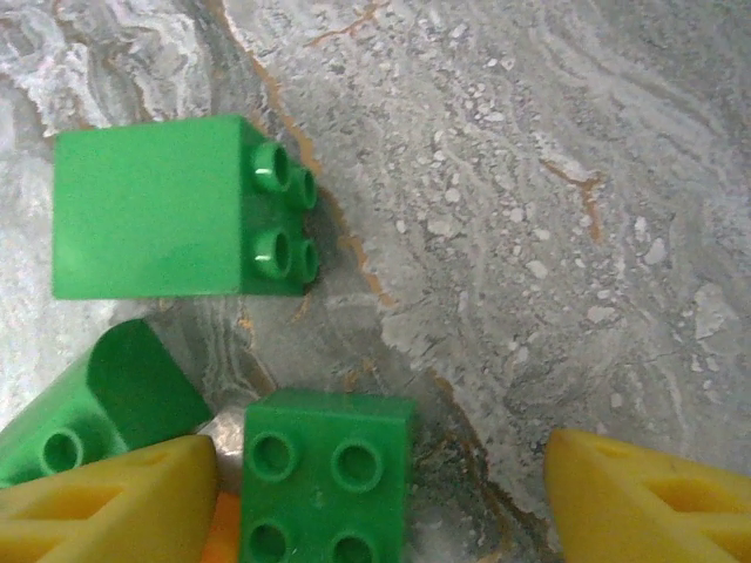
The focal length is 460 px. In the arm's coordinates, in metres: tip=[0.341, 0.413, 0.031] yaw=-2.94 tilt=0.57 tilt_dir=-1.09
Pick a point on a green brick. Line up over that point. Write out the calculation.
Green brick: at (123, 399)
Spot straight below the gripper: (382, 455)
Offset right in the image ≈ -0.049 m
Offset up in the image ≈ 0.013 m
Image right, in the arm's axes = (cos(yaw), sin(yaw)) = (cos(-2.94), sin(-2.94)) = (-0.980, -0.200)
Image up, in the arm's axes = (-sin(yaw), cos(yaw)) = (0.200, -0.980)
Move = offset right × image right + offset up × image up = -0.049 × (-0.980, -0.200) + 0.013 × (0.200, -0.980) = (0.051, -0.003) m
Target = tip + move = (0.341, 0.413) + (0.051, -0.003) = (0.392, 0.410) m
Distance to move = √(0.051² + (-0.003)²) = 0.051 m
Lined up before the move (within 0.02 m)? 0.051 ≥ 0.02, so no
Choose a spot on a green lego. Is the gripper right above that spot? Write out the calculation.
Green lego: at (191, 205)
Spot straight below the gripper: (382, 455)
Offset right in the image ≈ -0.028 m
Offset up in the image ≈ 0.048 m
Image right, in the arm's axes = (cos(yaw), sin(yaw)) = (cos(-2.94), sin(-2.94)) = (-0.980, -0.200)
Image up, in the arm's axes = (-sin(yaw), cos(yaw)) = (0.200, -0.980)
Move = offset right × image right + offset up × image up = -0.028 × (-0.980, -0.200) + 0.048 × (0.200, -0.980) = (0.037, -0.041) m
Target = tip + move = (0.341, 0.413) + (0.037, -0.041) = (0.378, 0.372) m
Distance to move = √(0.037² + (-0.041)²) = 0.055 m
Lined up (within 0.02 m)? 0.055 ≥ 0.02, so no
